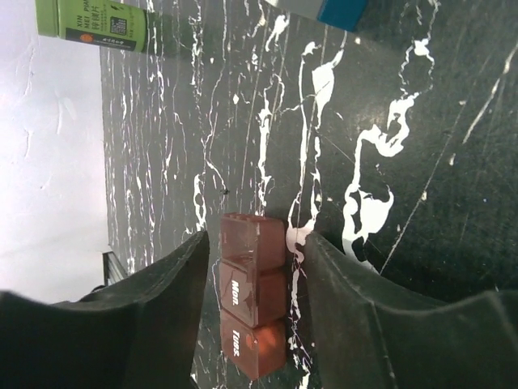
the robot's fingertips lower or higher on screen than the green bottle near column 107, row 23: lower
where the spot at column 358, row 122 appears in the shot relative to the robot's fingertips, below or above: above
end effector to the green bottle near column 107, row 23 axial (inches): 11.5
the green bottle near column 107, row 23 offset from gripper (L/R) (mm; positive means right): -169
